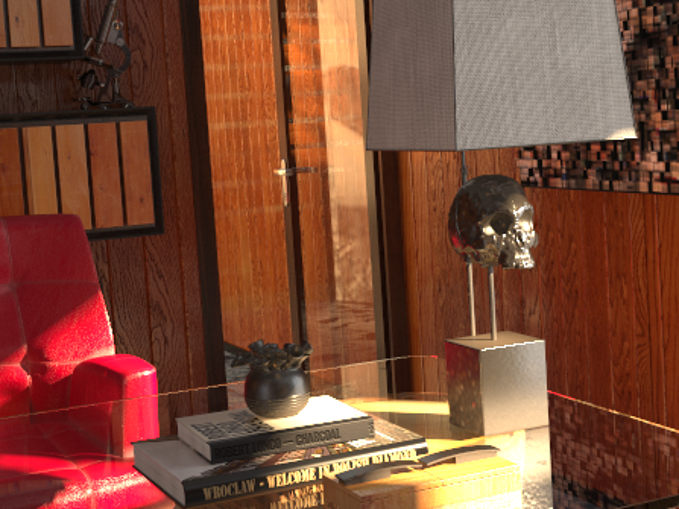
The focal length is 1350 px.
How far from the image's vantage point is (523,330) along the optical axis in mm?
4076

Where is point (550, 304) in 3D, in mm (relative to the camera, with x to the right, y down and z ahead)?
(618, 147, 3912)

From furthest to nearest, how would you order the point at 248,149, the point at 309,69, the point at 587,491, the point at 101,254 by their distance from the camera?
the point at 248,149 > the point at 309,69 > the point at 101,254 > the point at 587,491

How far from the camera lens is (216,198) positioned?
6.76m

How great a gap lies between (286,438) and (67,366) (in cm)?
131

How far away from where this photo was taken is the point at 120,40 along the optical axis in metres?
4.16

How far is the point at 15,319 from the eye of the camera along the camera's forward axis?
3.22 metres

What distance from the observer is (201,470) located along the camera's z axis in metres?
1.90

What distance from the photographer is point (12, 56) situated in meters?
3.96

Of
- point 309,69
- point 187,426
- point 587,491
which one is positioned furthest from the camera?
point 309,69

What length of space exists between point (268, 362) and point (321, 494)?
0.23 meters

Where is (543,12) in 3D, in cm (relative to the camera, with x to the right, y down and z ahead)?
(30, -36, 197)

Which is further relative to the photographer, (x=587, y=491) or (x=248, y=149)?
(x=248, y=149)

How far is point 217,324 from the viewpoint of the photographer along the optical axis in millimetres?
4566

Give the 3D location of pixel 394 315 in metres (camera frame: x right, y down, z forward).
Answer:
(0.20, 0.22, 4.82)

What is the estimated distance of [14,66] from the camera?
168 inches

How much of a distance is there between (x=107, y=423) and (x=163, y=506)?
577mm

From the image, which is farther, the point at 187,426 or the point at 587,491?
the point at 187,426

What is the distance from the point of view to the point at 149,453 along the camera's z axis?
2.02 metres

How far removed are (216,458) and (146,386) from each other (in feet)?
2.96

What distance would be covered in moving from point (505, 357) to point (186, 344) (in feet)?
8.32

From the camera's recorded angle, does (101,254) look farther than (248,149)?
No

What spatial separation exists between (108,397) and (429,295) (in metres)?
1.97
